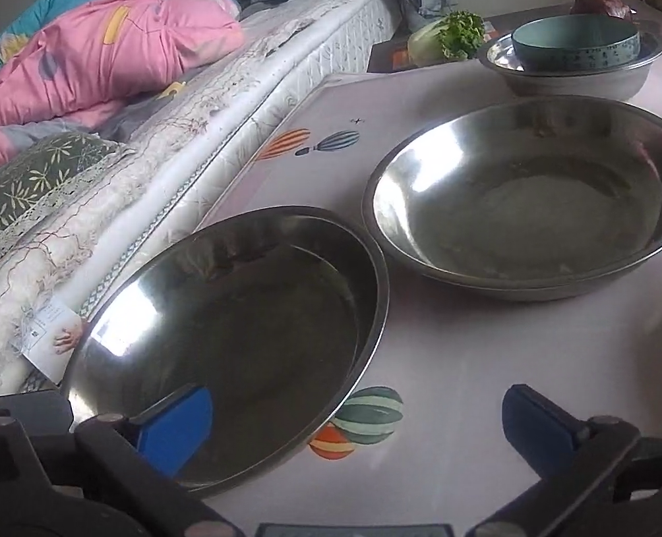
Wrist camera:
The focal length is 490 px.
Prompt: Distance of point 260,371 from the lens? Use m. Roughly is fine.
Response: 0.25 meters

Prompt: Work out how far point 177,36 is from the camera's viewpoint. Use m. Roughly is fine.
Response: 0.79 meters

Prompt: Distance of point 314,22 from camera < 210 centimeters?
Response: Yep

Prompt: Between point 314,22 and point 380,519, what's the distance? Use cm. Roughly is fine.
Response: 94 centimeters

